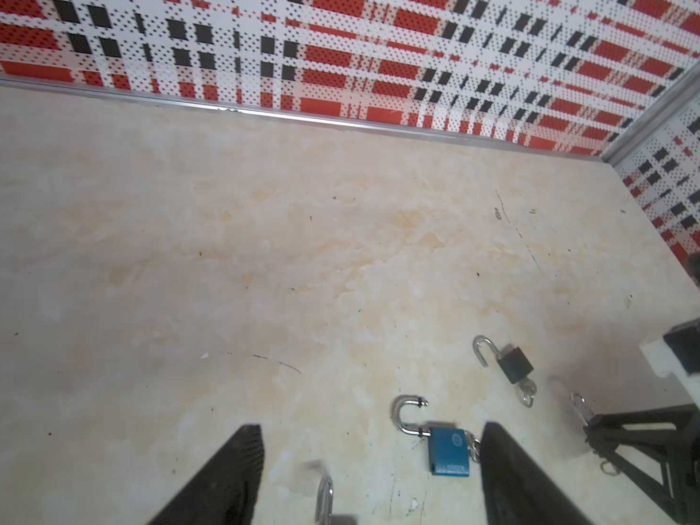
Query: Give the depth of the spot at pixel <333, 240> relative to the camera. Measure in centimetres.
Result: About 39.6 centimetres
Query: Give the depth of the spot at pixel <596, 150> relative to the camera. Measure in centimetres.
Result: About 69.0 centimetres
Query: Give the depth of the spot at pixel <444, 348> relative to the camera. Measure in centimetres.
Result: About 35.9 centimetres
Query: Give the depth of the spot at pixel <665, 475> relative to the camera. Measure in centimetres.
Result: About 25.6 centimetres
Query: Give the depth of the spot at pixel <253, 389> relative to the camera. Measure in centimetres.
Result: About 29.6 centimetres
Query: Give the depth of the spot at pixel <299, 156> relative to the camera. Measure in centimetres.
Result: About 45.2 centimetres
